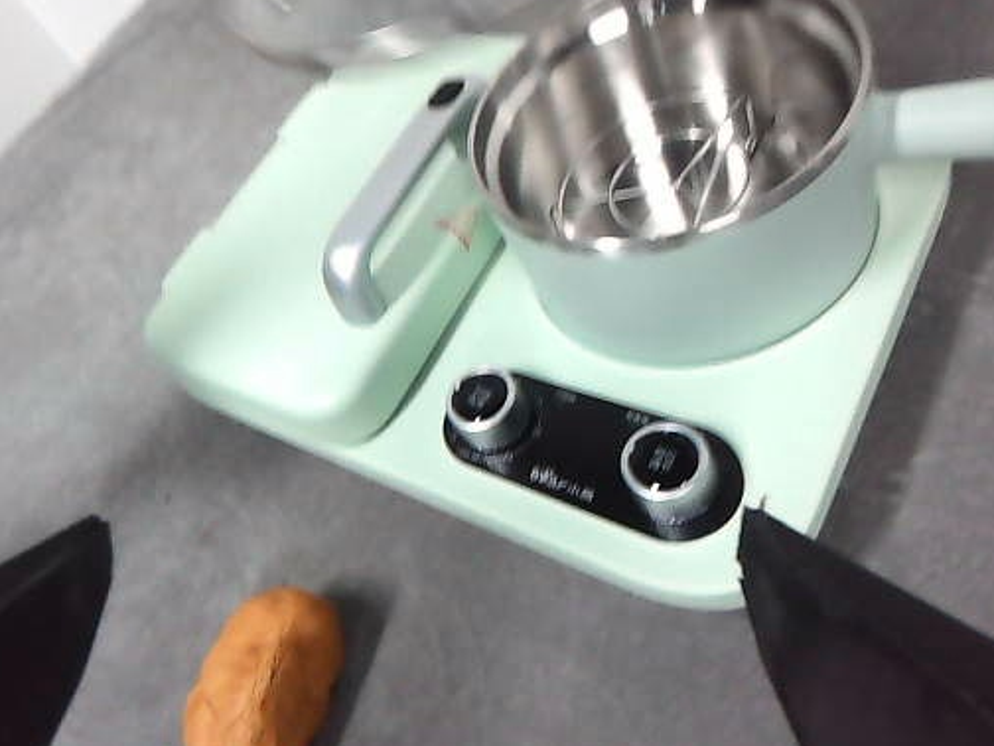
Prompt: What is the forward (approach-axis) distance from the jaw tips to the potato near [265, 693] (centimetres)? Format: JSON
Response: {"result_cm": 19.6}

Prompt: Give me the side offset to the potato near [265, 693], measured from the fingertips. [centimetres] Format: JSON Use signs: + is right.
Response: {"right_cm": -6.9}

